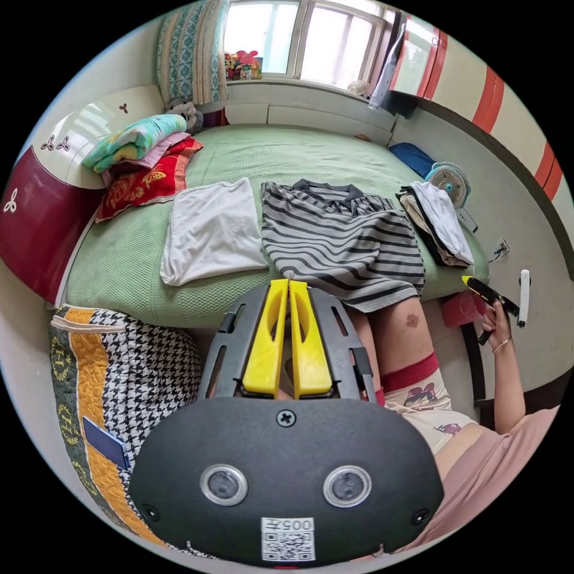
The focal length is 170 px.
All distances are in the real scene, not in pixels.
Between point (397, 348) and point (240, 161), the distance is 110.0 centimeters.
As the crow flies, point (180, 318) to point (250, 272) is 24.1 centimeters.
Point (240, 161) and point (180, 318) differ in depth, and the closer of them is point (180, 318).
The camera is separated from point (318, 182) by 69.9 centimeters.
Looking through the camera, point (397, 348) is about 38.6 centimeters away.
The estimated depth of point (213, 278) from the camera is 44.4 centimeters.
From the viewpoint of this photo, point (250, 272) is 46.6 centimeters away.
